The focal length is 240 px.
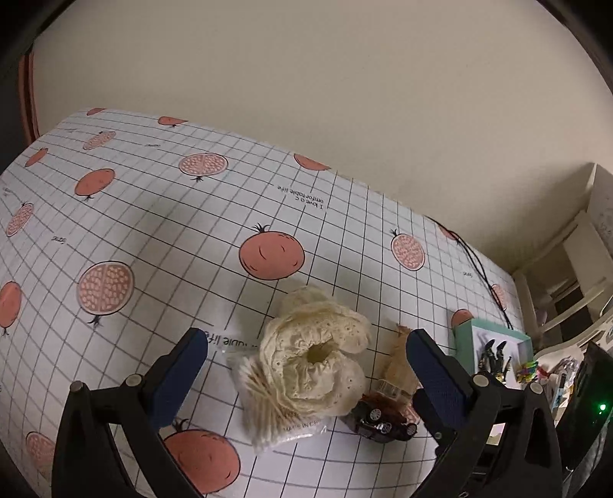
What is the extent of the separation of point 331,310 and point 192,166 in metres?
0.271

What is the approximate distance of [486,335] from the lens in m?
0.274

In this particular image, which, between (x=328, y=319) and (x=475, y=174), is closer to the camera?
(x=328, y=319)

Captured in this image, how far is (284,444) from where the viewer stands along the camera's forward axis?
0.149 metres

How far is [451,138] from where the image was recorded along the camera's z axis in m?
0.320

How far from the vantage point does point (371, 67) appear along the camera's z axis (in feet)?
0.894

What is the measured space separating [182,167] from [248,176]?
0.314 feet

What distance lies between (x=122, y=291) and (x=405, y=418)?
0.926 feet

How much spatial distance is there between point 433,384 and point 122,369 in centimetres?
21.6

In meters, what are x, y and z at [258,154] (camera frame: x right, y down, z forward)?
(-0.074, -0.170, 0.336)

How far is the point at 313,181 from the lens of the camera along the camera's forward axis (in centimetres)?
33.8

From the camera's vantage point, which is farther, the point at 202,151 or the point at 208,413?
the point at 202,151

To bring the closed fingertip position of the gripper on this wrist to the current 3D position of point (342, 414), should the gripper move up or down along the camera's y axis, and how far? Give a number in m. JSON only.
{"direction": "down", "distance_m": 0.066}

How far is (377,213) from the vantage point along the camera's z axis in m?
0.343

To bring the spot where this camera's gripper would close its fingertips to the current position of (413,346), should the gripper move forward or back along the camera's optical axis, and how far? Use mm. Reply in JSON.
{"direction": "back", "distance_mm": 36}

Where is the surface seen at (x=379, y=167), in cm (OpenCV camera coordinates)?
(14.4, -18.6, 41.4)

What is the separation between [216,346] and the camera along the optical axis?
0.178 metres

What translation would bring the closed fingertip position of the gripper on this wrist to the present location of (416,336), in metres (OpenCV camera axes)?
(0.050, -0.002, -0.037)

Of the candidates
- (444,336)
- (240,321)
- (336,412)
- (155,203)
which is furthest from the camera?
(444,336)

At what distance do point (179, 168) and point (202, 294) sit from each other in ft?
0.638

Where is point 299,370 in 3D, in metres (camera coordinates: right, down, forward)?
(-0.004, 0.068, 0.140)

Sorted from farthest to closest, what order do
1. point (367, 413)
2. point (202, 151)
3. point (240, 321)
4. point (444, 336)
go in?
point (202, 151) → point (444, 336) → point (240, 321) → point (367, 413)

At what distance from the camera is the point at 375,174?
428mm

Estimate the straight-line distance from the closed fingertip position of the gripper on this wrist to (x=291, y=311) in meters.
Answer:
0.028

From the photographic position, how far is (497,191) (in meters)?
0.357

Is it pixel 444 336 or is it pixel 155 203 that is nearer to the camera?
pixel 155 203

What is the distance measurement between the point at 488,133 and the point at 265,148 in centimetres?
40.8
